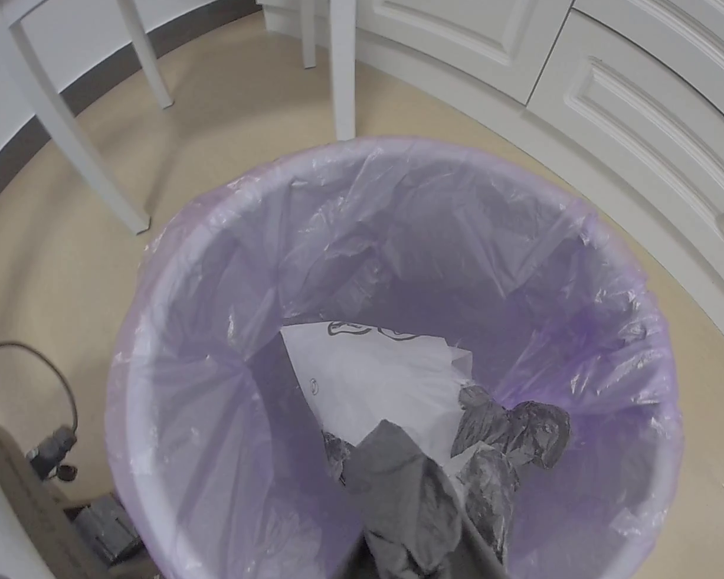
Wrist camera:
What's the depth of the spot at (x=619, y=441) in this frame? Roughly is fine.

The distance from the camera to the spot at (x=619, y=441) is 10cm.

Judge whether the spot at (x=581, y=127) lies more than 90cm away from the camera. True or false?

False.

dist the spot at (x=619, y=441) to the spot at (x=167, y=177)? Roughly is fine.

The real-world distance between the spot at (x=619, y=441) and the spot at (x=167, y=177) is approximately 66cm.

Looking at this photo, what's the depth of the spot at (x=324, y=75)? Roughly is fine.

In this image, the depth of the spot at (x=324, y=75) is roughly 62cm.

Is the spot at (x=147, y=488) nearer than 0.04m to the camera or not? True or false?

False.

